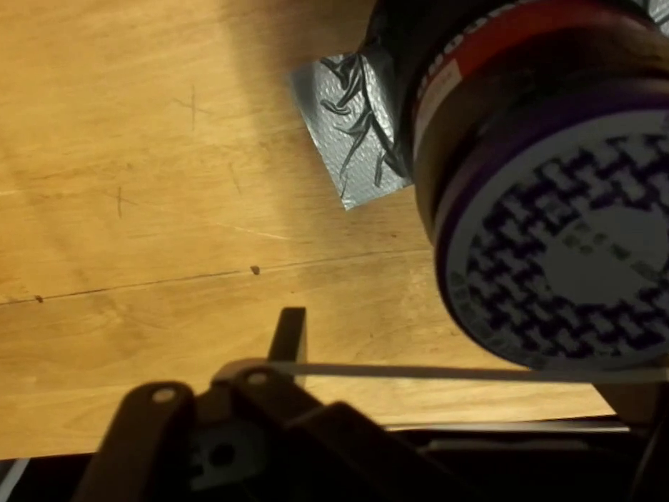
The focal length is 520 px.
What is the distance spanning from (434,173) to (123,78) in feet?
0.555

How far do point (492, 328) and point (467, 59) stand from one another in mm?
64

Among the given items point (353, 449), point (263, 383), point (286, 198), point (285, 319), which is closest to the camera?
point (353, 449)

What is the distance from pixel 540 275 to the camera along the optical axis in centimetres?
10.6

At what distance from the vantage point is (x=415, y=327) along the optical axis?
11.92 inches

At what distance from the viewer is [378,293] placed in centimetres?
29.1

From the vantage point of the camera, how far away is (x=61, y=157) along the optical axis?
25.7 cm

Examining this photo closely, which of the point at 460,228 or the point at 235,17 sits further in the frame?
the point at 235,17

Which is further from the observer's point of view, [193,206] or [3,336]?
[3,336]

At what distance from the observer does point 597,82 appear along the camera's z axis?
0.306 feet

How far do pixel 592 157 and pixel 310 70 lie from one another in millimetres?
154

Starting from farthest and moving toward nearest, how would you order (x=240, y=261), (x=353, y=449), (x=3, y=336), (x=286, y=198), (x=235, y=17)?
(x=3, y=336) → (x=240, y=261) → (x=286, y=198) → (x=235, y=17) → (x=353, y=449)

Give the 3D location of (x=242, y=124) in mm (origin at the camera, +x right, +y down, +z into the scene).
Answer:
(-41, -57, 238)

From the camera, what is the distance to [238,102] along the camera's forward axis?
233 mm

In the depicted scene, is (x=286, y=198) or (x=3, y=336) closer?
(x=286, y=198)

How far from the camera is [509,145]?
0.093 m

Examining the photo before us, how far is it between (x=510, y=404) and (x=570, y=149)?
0.280 m

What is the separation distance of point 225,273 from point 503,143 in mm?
219

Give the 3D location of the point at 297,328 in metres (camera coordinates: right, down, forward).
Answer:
(-0.010, 0.021, 0.141)

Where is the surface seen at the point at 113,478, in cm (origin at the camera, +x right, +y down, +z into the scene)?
(-3.6, 3.7, 8.6)

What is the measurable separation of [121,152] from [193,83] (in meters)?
0.052

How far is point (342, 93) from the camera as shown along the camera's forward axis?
0.225m

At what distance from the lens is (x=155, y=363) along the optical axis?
340mm
